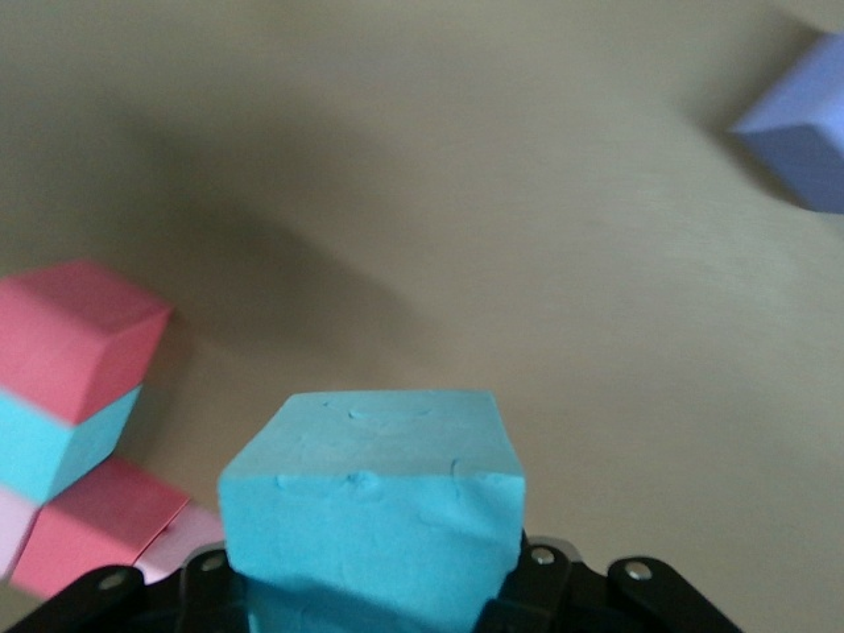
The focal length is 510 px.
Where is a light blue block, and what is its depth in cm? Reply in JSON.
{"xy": [373, 504], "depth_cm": 9.8}
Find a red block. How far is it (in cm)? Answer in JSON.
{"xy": [81, 329], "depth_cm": 24.5}
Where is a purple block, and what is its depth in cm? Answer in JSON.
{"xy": [793, 131], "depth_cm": 21.9}
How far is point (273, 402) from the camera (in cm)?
31.5
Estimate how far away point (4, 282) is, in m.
0.242
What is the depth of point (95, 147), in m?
0.284
